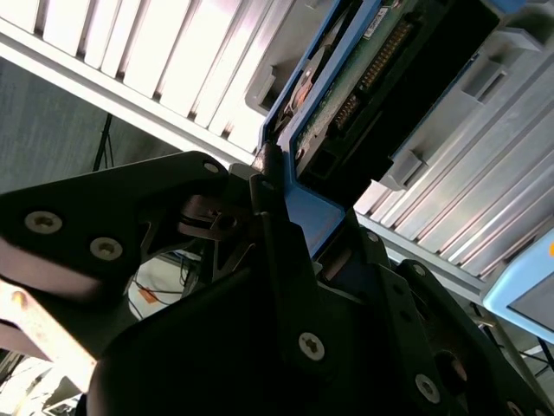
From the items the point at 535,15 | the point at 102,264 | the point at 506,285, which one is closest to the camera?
the point at 102,264

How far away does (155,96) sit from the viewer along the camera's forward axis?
0.36 m

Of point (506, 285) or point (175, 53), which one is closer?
point (175, 53)

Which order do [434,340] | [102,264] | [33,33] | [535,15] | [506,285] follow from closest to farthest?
1. [102,264]
2. [434,340]
3. [535,15]
4. [33,33]
5. [506,285]

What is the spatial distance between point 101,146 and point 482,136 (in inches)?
41.25

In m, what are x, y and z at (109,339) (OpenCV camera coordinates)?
(-0.033, 0.026, 0.067)

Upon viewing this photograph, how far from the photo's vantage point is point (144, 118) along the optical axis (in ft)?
1.20

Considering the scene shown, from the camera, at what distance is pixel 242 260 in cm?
10.0

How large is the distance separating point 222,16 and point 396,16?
0.25 m

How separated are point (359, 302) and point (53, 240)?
0.08 metres

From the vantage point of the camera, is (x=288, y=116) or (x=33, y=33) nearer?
(x=288, y=116)

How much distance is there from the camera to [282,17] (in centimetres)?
31.5

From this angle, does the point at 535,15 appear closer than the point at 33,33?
Yes

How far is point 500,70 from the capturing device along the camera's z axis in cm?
30.6

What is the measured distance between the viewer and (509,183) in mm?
399

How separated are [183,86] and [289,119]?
7.54 inches

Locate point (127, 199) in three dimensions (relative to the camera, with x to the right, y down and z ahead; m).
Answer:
(-0.037, -0.001, 0.086)

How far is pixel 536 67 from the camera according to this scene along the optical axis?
33.2 cm

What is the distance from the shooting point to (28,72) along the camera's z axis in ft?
3.69

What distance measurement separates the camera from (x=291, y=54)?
325 millimetres

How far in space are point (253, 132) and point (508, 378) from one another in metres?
0.32

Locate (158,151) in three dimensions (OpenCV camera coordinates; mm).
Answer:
(-427, -197, 1249)

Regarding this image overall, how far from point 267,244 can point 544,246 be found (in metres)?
0.44
